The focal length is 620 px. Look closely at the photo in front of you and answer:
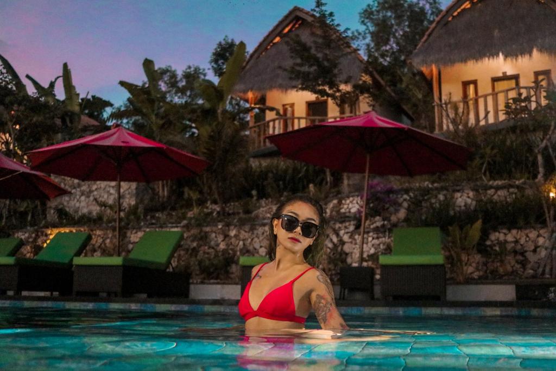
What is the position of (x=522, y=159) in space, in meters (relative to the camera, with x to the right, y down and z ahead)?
(5.77, -0.60, 14.56)

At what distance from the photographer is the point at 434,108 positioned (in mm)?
22250

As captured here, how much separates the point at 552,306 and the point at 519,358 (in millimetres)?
5570

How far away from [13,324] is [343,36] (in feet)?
63.5

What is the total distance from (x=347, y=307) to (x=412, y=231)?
2.43 metres

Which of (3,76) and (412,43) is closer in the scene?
(3,76)

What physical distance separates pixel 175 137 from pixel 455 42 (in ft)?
33.5

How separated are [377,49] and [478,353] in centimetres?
3014

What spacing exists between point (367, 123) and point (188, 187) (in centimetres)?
962

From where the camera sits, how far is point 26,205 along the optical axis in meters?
19.2

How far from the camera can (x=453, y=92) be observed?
73.5 ft

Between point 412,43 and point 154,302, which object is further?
point 412,43

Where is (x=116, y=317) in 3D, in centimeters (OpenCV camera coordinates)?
(-187, 153, 714)

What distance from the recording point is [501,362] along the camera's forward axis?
8.11 ft

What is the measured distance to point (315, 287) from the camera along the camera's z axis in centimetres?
328

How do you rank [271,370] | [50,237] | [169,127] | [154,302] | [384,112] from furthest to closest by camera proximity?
[384,112] → [169,127] → [50,237] → [154,302] → [271,370]

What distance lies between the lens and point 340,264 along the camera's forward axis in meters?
12.4

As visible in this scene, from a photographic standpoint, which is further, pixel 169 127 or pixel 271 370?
pixel 169 127

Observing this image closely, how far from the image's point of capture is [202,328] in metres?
4.46

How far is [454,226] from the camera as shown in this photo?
11.3 metres

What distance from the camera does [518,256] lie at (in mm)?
11695

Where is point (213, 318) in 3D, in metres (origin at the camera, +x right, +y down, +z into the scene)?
(-0.77, 1.56, 7.27)

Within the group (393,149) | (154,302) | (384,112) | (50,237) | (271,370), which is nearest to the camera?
(271,370)
